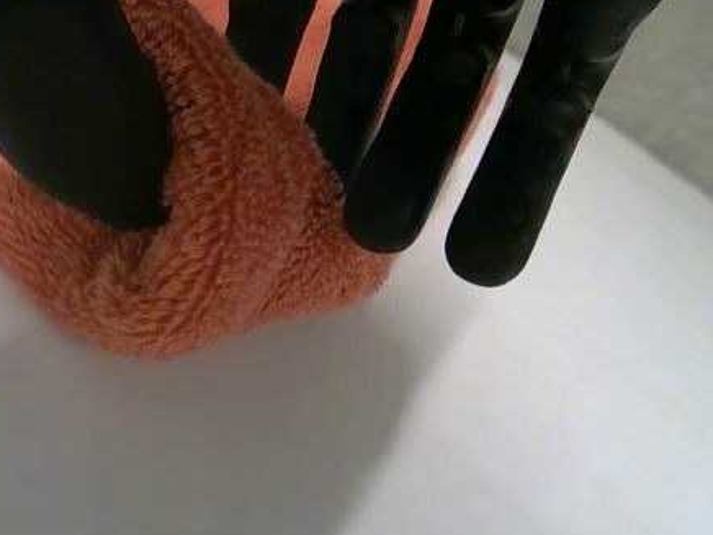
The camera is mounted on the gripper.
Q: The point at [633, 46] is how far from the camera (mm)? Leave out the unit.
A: 601
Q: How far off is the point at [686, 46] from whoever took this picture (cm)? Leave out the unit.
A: 58.6
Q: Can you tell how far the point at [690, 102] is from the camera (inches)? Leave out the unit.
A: 23.5
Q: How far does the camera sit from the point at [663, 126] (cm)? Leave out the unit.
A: 61.2
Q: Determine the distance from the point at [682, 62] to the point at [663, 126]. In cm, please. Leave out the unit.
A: 5.6
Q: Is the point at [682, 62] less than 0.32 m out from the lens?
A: no
